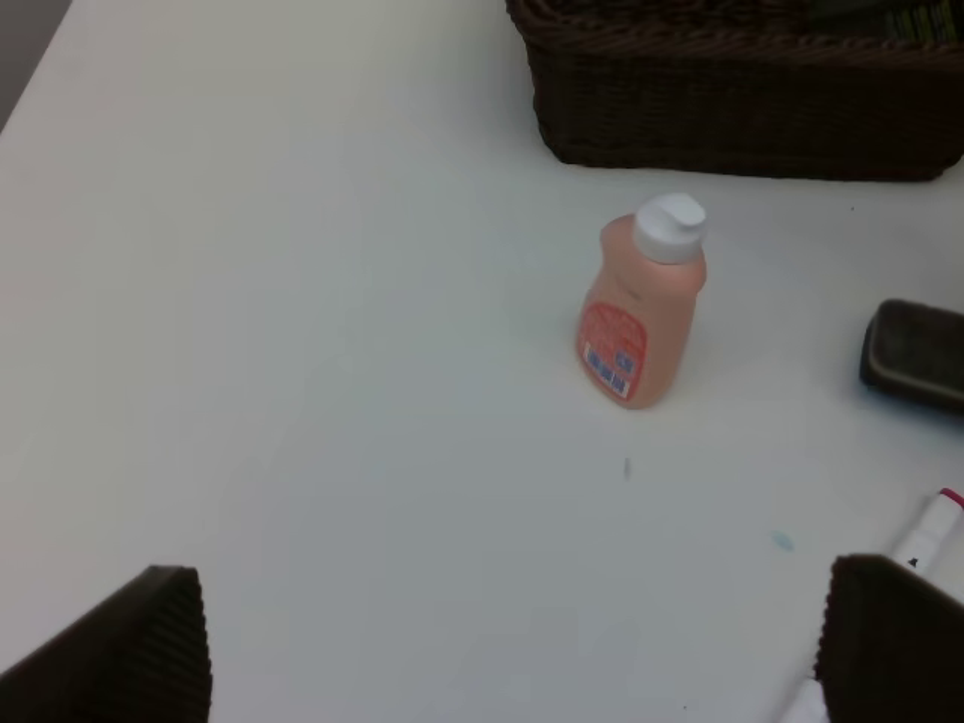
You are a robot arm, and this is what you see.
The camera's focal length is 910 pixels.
the pink bottle located at 643,309 left-right offset relative to the gripper: Right by 61 mm
finger-to-marker located at 922,530 gap: 329 mm
distance, fingertips to the eraser block located at 915,354: 383 mm
